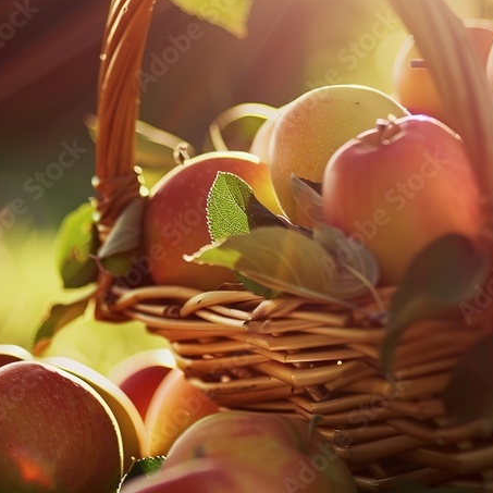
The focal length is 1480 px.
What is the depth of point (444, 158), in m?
0.669
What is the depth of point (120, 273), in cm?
87.7
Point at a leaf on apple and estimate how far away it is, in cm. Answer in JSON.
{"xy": [278, 263], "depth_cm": 66.8}
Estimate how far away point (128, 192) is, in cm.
89.4
